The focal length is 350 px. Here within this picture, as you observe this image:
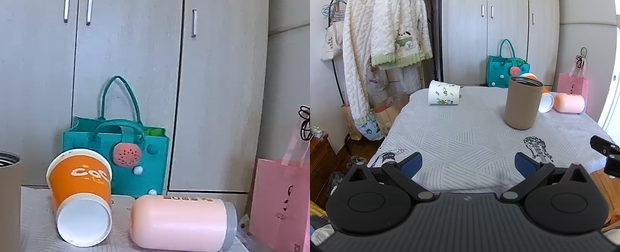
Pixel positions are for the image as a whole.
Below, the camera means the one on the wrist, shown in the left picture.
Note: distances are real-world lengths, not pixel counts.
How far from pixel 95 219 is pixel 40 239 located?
0.067 m

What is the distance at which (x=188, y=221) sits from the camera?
36.7cm

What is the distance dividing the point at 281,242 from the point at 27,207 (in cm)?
79.6

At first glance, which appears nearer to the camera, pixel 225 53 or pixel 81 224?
pixel 81 224

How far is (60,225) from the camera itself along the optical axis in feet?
1.141

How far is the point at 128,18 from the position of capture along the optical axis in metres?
1.147

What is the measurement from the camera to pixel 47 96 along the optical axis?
1.098 meters

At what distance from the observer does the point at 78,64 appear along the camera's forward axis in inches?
43.90

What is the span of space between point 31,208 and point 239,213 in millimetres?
1072

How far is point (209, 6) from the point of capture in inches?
48.28

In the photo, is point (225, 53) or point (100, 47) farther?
point (225, 53)

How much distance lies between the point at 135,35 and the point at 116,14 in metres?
0.095

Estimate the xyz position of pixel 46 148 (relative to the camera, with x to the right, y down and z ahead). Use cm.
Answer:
(-35.3, 7.0, 111.3)

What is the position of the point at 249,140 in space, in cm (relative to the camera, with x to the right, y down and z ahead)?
(36.9, 4.6, 134.2)

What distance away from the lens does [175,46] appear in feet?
3.954

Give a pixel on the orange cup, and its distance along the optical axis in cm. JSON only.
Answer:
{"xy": [84, 200], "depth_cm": 35.0}

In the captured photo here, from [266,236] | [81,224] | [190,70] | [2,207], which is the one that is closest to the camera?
[2,207]

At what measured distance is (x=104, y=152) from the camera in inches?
37.74
